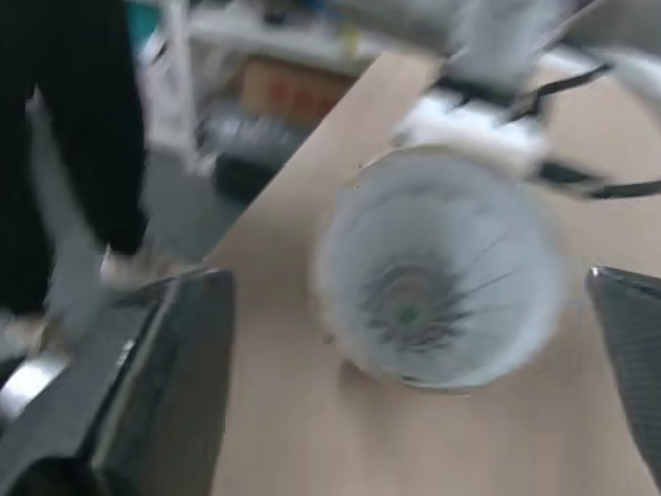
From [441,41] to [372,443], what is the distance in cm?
19.7

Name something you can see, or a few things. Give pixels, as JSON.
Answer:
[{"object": "white shuttlecock", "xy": [422, 303]}]

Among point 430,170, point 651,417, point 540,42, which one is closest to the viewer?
point 651,417

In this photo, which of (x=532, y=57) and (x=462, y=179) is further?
(x=532, y=57)

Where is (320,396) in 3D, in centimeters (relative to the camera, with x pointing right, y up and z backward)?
(-0.4, -7.1, -26.0)

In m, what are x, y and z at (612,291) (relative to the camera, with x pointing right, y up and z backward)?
(0.049, -0.008, -0.091)

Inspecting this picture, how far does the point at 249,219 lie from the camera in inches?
13.72

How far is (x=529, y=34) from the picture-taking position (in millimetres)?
246

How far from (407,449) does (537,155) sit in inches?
5.53

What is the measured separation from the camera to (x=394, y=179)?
0.180 m

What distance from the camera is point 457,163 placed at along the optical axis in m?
0.176

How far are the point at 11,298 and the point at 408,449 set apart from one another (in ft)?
3.300

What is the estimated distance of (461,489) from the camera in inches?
9.10

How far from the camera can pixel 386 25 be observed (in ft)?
0.903

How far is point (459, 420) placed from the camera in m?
0.254

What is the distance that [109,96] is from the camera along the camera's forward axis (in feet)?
3.138

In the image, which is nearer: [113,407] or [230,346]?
[113,407]
